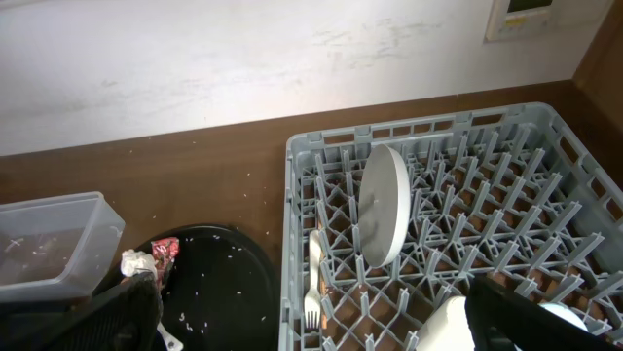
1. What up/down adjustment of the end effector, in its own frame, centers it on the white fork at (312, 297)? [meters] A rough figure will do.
0.31 meters down
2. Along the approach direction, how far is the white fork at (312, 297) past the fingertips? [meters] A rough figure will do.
0.30 meters
